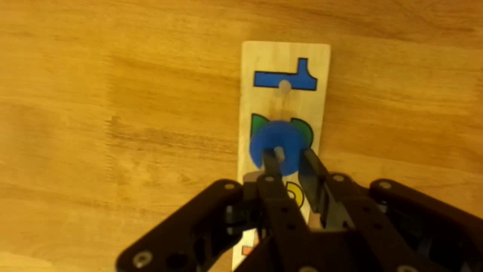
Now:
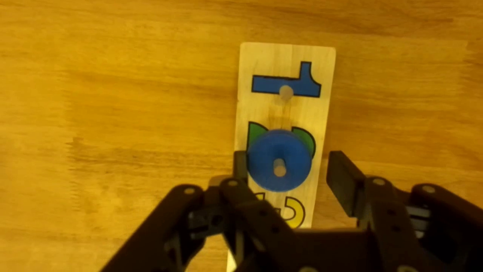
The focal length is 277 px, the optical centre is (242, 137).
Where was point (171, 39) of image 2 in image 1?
[206, 33]
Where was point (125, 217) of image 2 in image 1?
[153, 191]
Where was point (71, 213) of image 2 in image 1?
[105, 183]
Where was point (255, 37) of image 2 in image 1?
[283, 35]
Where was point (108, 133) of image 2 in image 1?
[143, 115]
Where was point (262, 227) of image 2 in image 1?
on the gripper
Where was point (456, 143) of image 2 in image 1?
[466, 147]
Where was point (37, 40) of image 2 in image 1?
[87, 27]
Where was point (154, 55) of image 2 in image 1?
[190, 47]
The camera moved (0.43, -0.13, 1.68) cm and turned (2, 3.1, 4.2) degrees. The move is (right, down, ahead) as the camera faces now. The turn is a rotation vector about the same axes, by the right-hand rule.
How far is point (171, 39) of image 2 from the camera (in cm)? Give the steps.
Match in image 1: (206, 33)
Lens distortion: small
Corrected for the turn = (206, 33) rotated by (-2, -3.1, -4.2) degrees = (184, 46)
Shift in x = 184 − 171 = 13 px
Pixels from centre = 184 − 242 = -58 px
Depth = (focal length × move right − pixels from centre × move ahead) ÷ shift = (277 × 0.43 − (-58) × 1.68) ÷ 13 = (119.11 − (-97.44)) ÷ 13 = 216.55 ÷ 13 = 16.7 cm
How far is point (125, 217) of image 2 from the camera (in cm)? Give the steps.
Match in image 1: (153, 191)
Lens distortion: small
Corrected for the turn = (153, 191) rotated by (-2, -3.1, -4.2) degrees = (140, 209)
Shift in x = 140 − 125 = 15 px
Pixels from centre = 140 − 242 = -102 px
Depth = (focal length × move right − pixels from centre × move ahead) ÷ shift = (277 × 0.43 − (-102) × 1.68) ÷ 15 = (119.11 − (-171.36)) ÷ 15 = 290.47 ÷ 15 = 19.4 cm
